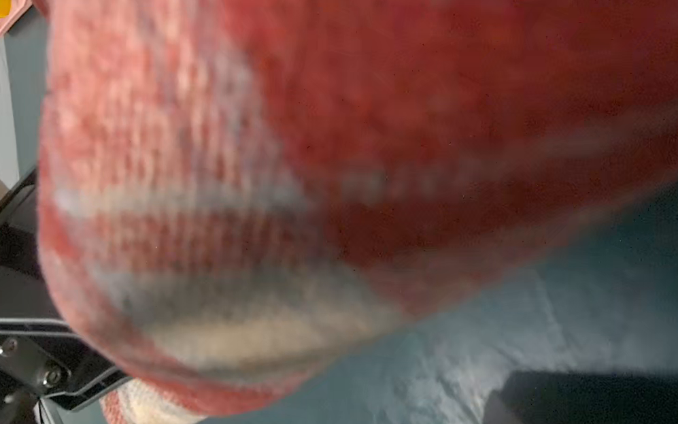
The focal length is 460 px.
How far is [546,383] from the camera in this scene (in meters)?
0.11

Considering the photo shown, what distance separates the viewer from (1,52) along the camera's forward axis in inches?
23.22

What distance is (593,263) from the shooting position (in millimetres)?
97

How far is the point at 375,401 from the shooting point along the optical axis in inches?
5.49

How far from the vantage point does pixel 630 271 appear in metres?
0.09

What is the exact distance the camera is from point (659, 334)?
0.301 ft

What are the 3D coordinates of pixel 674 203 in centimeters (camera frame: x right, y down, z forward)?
(5.3, -0.2, 8.7)

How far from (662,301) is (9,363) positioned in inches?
6.28

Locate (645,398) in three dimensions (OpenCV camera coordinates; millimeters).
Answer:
(51, 29, 94)

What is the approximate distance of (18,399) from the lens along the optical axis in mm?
87

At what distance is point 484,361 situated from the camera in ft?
0.37

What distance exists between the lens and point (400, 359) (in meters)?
0.13

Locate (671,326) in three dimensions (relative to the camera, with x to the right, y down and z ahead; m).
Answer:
(0.053, 0.017, 0.090)
